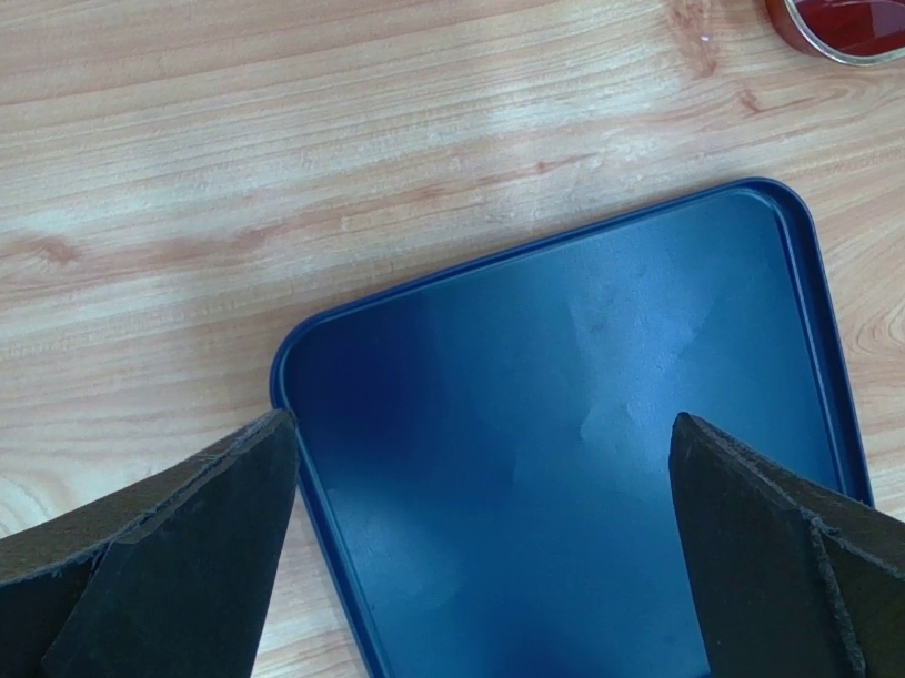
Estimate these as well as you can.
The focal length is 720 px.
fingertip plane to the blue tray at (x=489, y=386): 0.062 m
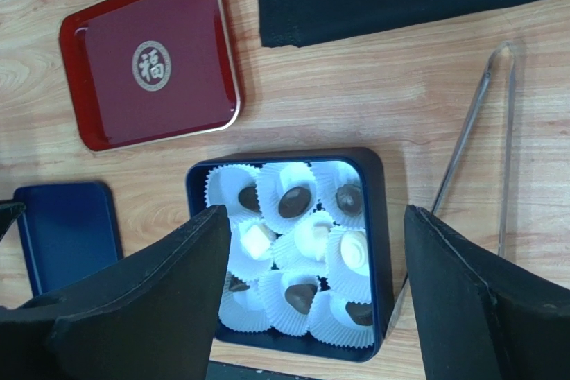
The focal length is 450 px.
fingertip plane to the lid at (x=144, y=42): 0.339 m
